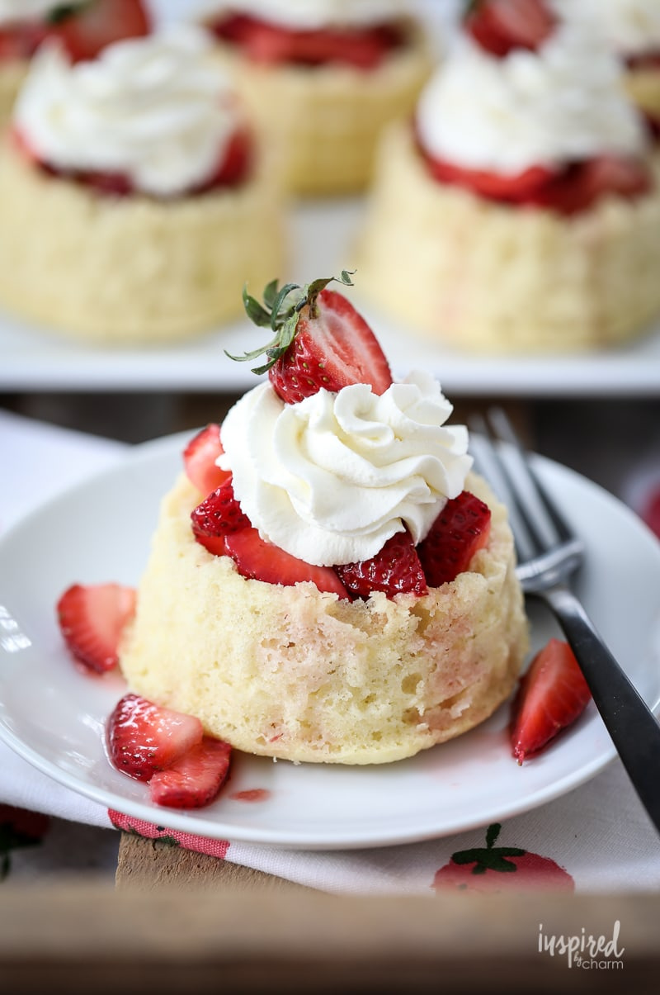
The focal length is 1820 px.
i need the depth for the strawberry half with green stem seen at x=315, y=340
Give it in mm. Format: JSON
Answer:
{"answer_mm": 370}
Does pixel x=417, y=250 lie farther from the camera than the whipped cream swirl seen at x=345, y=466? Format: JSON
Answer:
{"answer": true}
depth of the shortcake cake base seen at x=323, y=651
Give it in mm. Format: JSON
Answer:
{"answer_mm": 363}
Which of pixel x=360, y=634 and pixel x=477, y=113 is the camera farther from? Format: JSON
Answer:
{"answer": "pixel x=477, y=113"}
